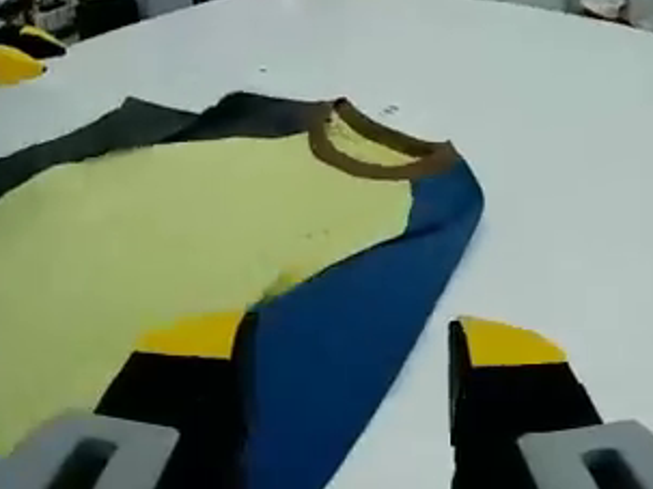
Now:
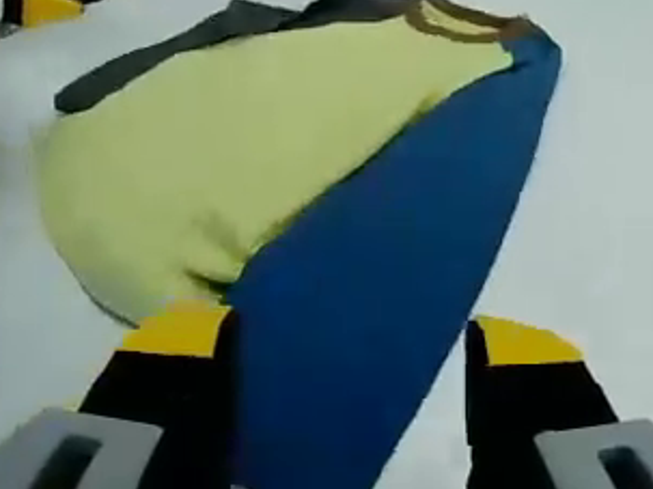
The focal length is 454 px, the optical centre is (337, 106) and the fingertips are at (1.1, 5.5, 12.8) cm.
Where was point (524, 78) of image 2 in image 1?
[426, 249]
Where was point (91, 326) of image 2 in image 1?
out of view
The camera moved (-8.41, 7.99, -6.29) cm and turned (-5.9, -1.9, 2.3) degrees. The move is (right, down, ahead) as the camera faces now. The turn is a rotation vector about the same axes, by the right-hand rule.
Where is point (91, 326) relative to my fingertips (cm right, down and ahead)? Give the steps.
In image 1: out of view, so can't triangulate
Depth by eye ≈ 18.9 cm
Right of the camera ≈ -12.7 cm
Down from the camera ≈ 11.3 cm
From the fingertips = (right, down, depth) − fingertips = (-12.7, 11.3, 18.9) − (1.1, 5.5, 12.8) = (-13.8, 5.8, 6.1) cm
Would the fingertips close on that exact spot? no
